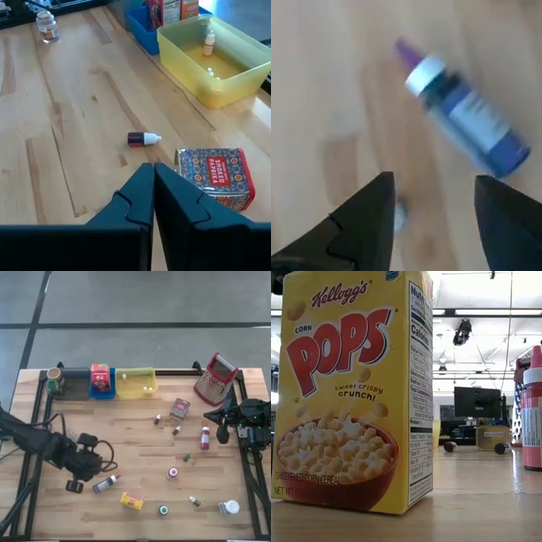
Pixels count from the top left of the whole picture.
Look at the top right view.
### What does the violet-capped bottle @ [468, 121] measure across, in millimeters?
33 millimeters

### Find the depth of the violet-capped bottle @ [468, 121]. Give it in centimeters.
23 centimeters

